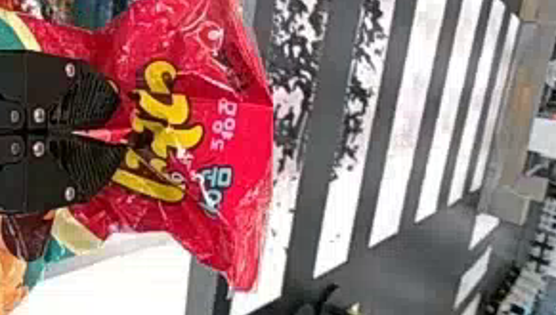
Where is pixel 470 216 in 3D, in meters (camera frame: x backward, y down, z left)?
(-5.715, 0.778, -2.544)

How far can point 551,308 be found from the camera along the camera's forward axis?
11241mm

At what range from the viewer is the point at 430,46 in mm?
3145

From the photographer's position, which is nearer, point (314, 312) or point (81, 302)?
point (81, 302)

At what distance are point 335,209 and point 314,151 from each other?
0.525 meters

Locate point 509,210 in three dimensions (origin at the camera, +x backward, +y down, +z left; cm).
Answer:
(-586.7, 71.8, -312.1)

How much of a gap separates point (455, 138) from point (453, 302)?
311.7 cm

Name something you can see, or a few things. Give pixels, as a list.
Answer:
- red bag (228, 125)

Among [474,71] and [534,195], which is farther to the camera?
[534,195]

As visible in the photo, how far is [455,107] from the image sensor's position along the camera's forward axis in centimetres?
399.1

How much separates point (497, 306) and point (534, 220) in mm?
4131

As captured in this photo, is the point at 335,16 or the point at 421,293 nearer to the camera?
the point at 335,16

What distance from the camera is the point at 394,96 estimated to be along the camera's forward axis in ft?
9.364

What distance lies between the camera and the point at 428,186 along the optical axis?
3.913 meters

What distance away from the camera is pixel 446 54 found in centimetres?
342.7

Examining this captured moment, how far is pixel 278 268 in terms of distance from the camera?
222.9cm

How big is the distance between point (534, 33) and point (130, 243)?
21.971ft

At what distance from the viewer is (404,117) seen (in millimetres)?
3066
